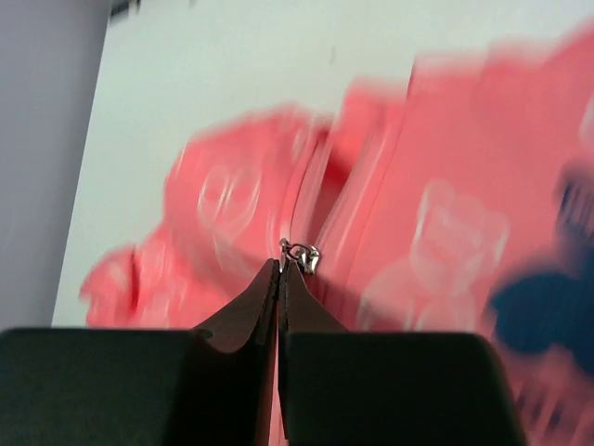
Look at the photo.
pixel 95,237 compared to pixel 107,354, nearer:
pixel 107,354
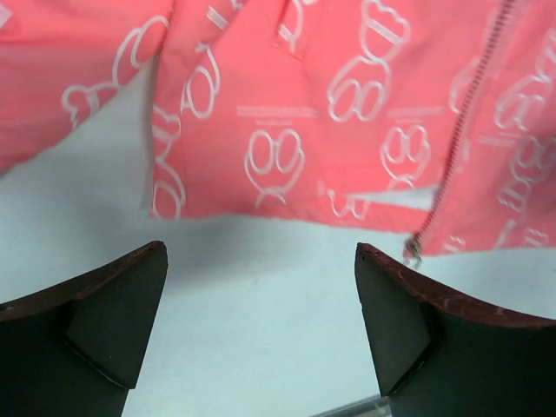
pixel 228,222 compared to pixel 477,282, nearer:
pixel 228,222
